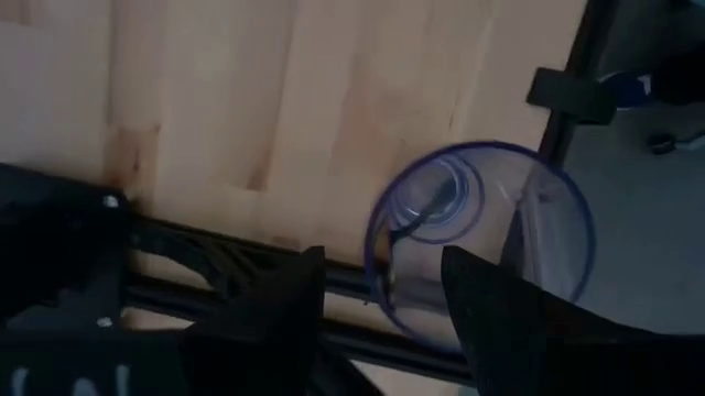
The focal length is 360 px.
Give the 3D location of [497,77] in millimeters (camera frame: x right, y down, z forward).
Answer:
(107, -93, 268)

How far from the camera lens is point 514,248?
0.288m

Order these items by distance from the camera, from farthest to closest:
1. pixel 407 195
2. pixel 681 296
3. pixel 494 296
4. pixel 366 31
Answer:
pixel 681 296 > pixel 407 195 > pixel 366 31 > pixel 494 296

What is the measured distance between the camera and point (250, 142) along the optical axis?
0.283m

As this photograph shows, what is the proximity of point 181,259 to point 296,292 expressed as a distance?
239mm

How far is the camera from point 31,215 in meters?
0.274

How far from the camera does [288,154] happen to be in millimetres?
285

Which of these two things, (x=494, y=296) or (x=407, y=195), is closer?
(x=494, y=296)

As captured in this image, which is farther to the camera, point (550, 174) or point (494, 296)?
point (550, 174)

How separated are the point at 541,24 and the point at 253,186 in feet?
0.822

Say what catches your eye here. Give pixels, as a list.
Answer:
- clear bluish glass (483, 235)

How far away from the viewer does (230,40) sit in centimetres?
26.6

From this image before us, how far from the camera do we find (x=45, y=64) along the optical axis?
0.274m

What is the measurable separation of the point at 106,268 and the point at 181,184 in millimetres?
89

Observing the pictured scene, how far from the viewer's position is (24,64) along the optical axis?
274mm

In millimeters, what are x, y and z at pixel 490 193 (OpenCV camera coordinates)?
(109, -7, 287)

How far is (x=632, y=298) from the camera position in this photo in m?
1.083

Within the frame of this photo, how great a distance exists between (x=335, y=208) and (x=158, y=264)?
0.160 meters
